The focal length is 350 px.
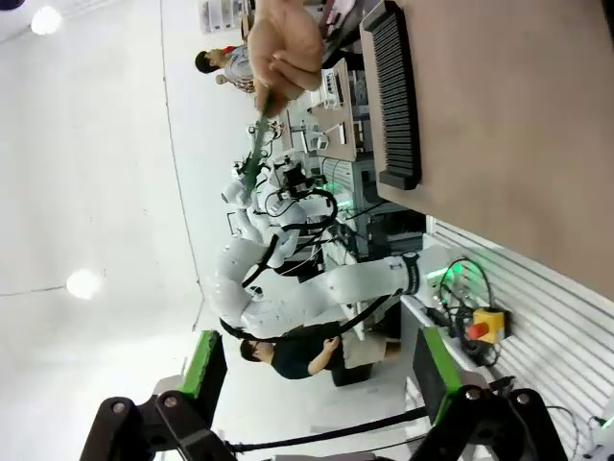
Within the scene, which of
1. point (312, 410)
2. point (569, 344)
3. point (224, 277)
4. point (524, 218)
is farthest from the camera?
point (312, 410)

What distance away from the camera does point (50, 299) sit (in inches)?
195.91

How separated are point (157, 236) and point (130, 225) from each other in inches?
19.47

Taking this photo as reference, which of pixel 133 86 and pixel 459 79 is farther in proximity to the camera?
pixel 133 86

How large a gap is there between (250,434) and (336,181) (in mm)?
2338

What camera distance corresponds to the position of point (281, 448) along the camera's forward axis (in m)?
2.369

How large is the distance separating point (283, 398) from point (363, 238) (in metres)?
2.059

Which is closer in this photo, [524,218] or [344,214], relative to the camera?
[524,218]

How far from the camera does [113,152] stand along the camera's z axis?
4.747 m

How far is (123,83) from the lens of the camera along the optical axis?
450.3cm

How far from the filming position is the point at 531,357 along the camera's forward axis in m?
0.657

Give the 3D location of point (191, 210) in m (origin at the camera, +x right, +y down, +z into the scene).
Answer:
(-1.873, -0.437, 5.319)

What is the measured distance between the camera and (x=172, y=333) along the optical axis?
4.670 metres

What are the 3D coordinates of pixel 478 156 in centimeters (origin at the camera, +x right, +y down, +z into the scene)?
(31.2, -15.1, 57.1)

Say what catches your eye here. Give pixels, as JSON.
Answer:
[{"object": "PCB", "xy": [254, 154]}]

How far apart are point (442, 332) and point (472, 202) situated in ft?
1.920

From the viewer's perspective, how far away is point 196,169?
5.174 metres

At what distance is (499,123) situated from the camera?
19.29 inches
